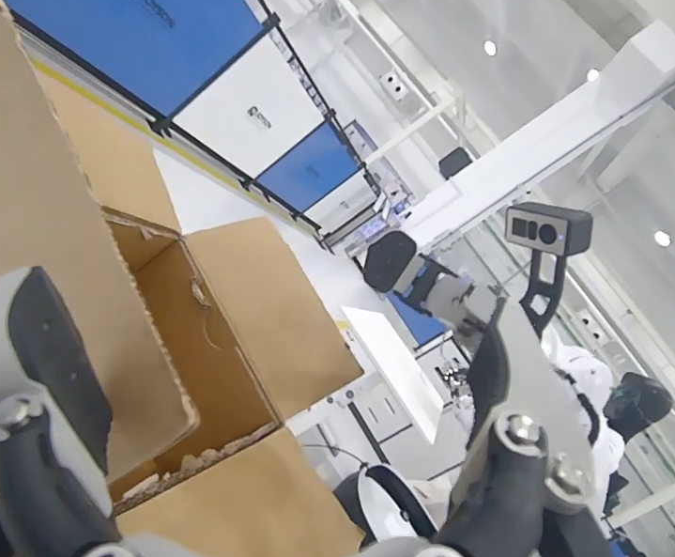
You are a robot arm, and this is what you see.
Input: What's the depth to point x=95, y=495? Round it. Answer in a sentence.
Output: Relative to the camera, point x=95, y=495 sits at a depth of 8 cm.
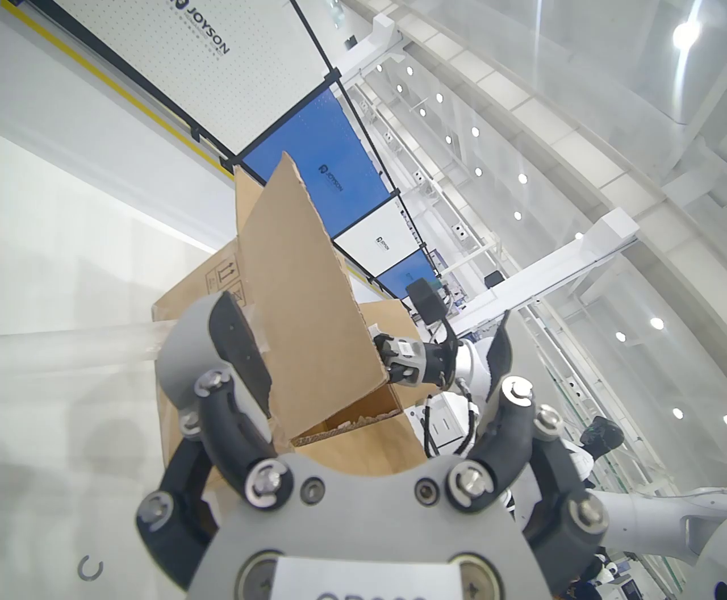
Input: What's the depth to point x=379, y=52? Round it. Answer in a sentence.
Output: Relative to the camera, point x=379, y=52 sits at a depth of 568 cm.
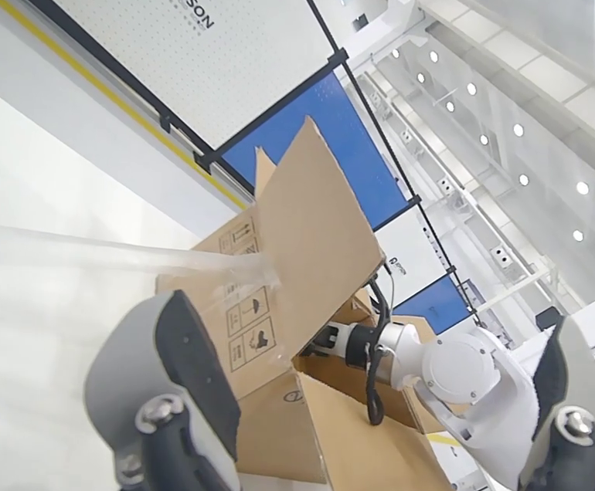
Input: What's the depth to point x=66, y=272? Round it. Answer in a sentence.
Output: Relative to the camera, point x=66, y=272 sits at a depth of 40 cm.
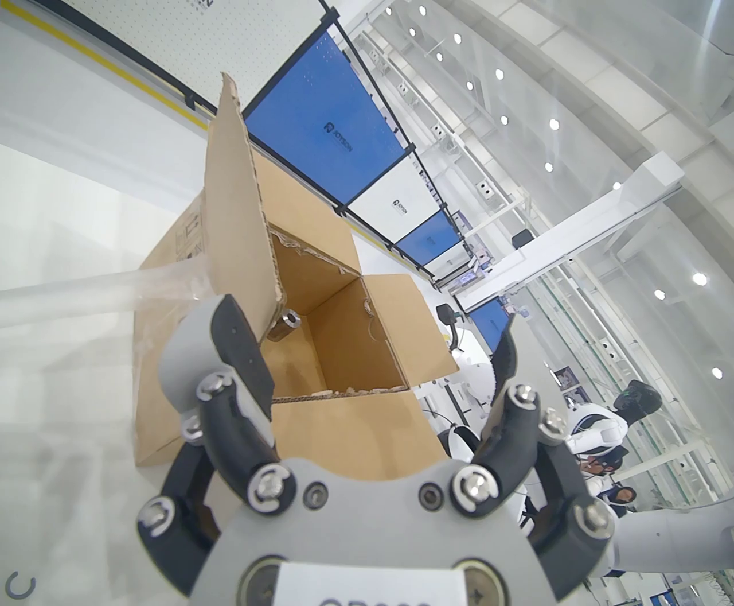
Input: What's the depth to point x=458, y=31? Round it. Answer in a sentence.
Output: Relative to the camera, point x=458, y=31 sits at a depth of 544 cm.
